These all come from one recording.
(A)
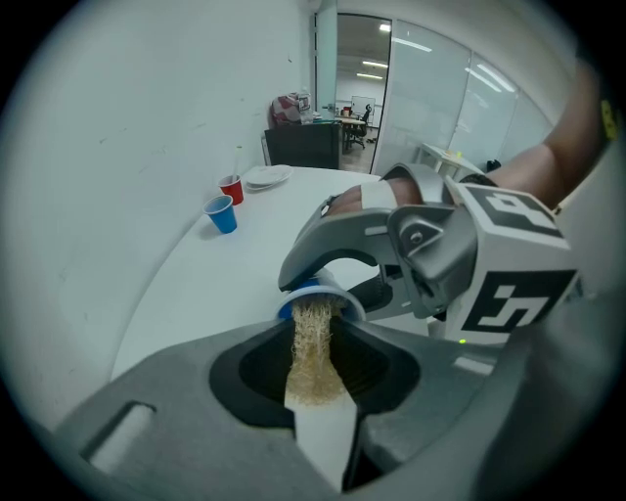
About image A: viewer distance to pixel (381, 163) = 2.067 m
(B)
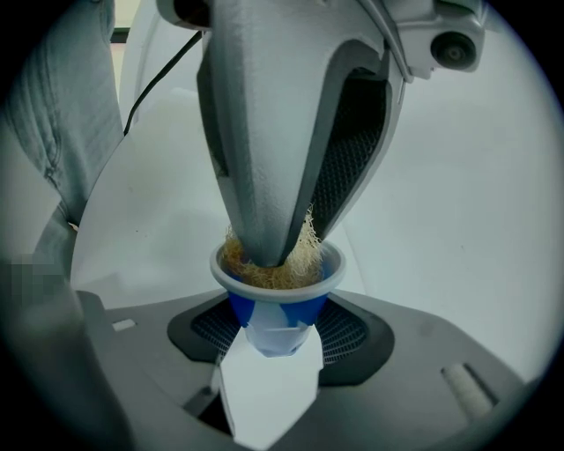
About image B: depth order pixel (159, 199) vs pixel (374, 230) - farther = pixel (374, 230)
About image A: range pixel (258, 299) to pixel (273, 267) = 0.070 m
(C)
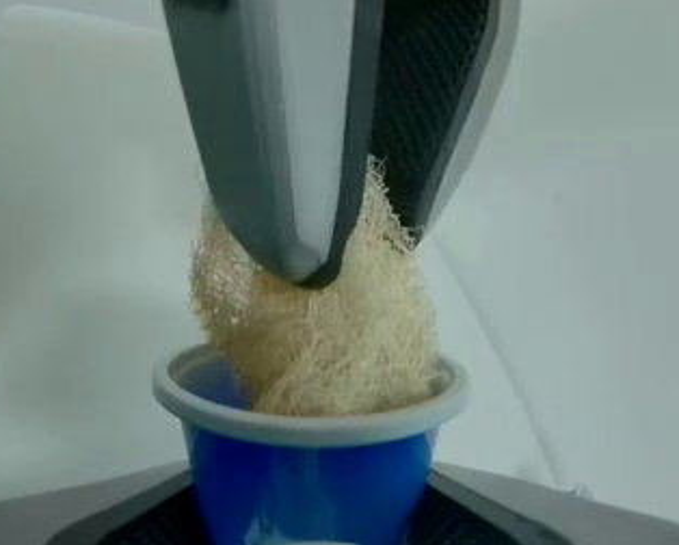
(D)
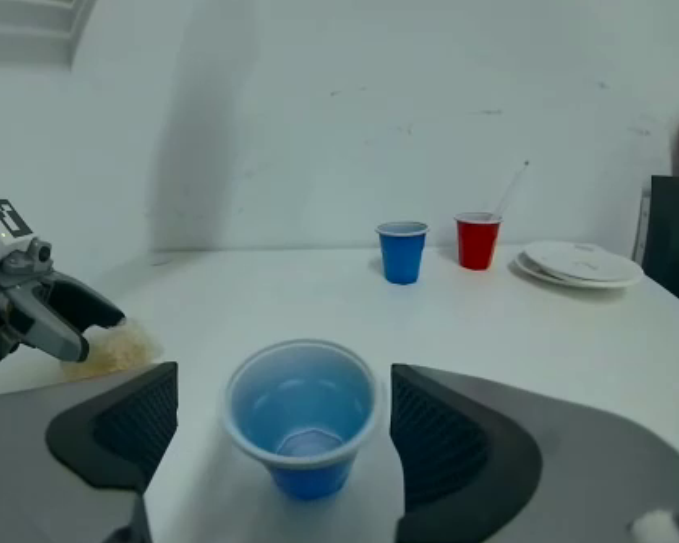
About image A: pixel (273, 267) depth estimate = 0.289 m
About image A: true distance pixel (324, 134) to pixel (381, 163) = 1.948 m
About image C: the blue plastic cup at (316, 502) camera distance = 0.052 m
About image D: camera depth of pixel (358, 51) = 0.366 m
